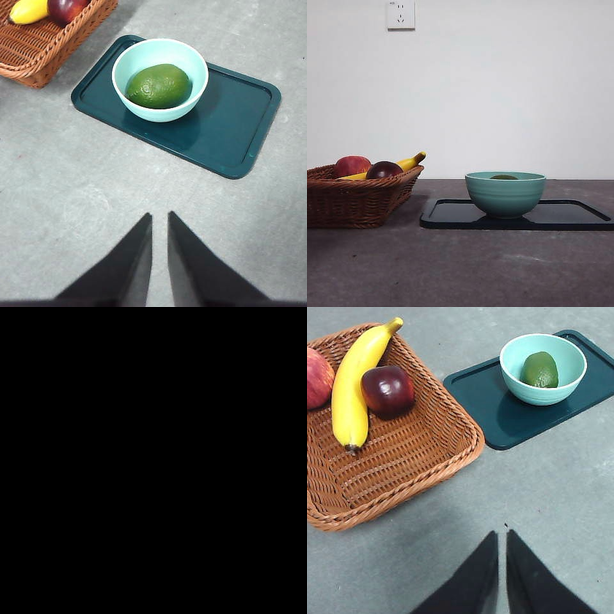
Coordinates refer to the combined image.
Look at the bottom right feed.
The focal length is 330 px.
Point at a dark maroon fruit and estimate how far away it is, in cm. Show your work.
Location: (389, 389)
Endpoints: (379, 367), (397, 416)
Span in pixels = √((397 − 379)² + (416 − 367)²) = 52 px
True span ≈ 6.3 cm
Distance = focal length × true span / span in pixels = 330 × 6.3 / 52 = 40.0 cm
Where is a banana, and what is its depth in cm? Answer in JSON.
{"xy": [355, 383], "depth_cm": 42.5}
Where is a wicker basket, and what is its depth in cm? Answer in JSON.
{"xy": [420, 441], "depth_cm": 43.0}
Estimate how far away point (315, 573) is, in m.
0.339
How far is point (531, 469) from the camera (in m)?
0.423
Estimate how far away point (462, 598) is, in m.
0.078
